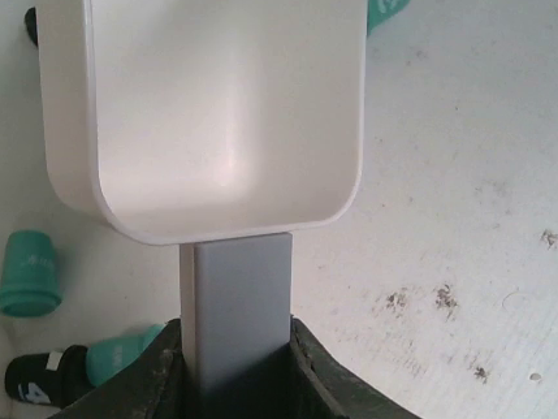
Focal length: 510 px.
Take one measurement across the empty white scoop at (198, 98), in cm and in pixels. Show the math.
Actual span ≈ 7.5 cm
Opposite edges: (42, 98), (363, 98)
Apparent span = 363 - 42 = 321 px
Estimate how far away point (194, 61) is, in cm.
14.6
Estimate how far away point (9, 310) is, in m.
0.277
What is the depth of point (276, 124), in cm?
14.5
